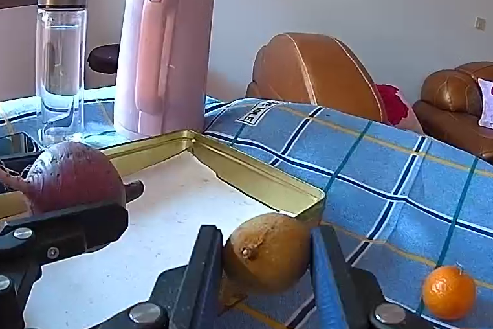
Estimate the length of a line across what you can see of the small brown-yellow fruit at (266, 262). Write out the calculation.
True size ≈ 2.4 cm
Endpoints: (265, 294), (268, 213)
Size in pixels = √((268 - 265)² + (294 - 213)²) = 81 px
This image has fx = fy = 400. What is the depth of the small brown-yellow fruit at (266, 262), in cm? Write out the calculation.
Distance = focal length × true size / size in pixels = 400 × 2.4 / 81 = 11.9 cm
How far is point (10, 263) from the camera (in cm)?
10.7
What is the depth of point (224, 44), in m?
2.562
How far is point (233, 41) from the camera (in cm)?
255.8
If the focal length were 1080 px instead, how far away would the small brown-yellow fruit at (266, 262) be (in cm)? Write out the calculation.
Distance = focal length × true size / size in pixels = 1080 × 2.4 / 81 = 32.0 cm
